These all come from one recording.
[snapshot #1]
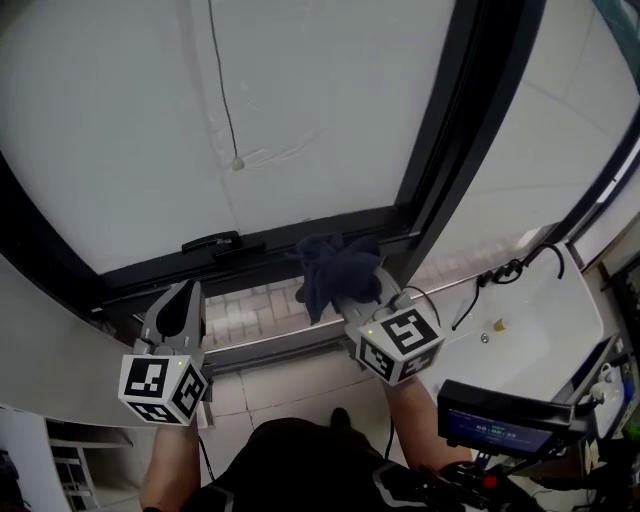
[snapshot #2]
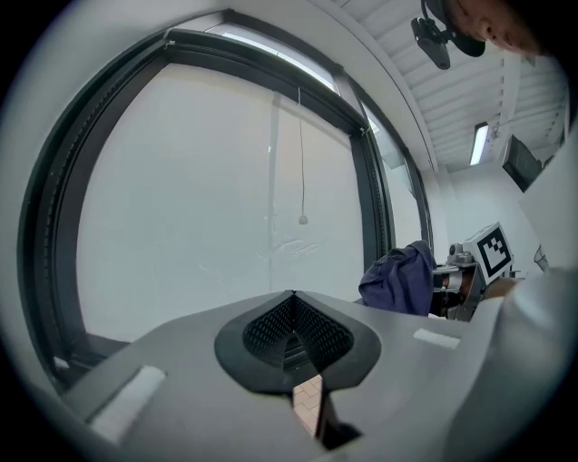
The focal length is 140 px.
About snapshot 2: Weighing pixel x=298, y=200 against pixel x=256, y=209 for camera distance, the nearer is pixel x=256, y=209.
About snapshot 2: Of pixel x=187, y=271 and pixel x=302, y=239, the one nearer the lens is pixel x=187, y=271.
